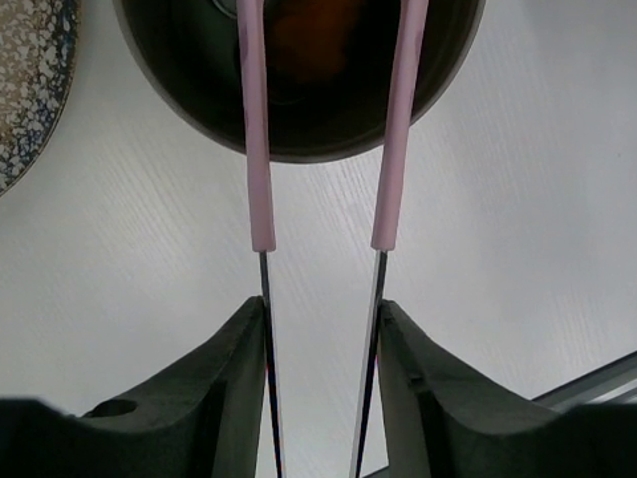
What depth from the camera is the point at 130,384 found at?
348 mm

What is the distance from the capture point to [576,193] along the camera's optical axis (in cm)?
35.2

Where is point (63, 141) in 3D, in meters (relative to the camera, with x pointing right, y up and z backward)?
(-0.141, 0.054, -0.287)

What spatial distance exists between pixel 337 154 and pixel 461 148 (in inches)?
7.35

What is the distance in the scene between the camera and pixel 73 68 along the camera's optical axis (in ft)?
0.841

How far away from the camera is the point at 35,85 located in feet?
0.867

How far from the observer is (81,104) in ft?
0.927

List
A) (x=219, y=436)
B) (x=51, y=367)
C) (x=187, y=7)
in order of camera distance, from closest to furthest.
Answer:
(x=219, y=436) < (x=187, y=7) < (x=51, y=367)

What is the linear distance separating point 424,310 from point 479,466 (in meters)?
0.320

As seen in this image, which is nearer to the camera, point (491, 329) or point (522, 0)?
point (522, 0)

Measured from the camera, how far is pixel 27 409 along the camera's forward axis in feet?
0.117

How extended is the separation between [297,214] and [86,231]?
0.125 m

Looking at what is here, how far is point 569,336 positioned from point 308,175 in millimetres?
245

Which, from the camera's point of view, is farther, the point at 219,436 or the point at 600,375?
the point at 600,375

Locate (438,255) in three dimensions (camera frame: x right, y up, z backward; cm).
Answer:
(8.2, -1.1, -35.2)

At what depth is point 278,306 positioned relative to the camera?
34.5cm

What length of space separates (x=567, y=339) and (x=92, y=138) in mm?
362

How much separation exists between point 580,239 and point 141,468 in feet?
1.238

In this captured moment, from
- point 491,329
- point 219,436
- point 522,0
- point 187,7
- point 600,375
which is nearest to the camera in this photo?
point 219,436

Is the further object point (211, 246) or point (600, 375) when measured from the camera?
point (600, 375)

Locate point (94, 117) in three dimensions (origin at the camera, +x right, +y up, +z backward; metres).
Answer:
(-0.122, 0.067, -0.286)

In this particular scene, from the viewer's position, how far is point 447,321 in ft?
1.220

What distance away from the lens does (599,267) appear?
37.8 centimetres
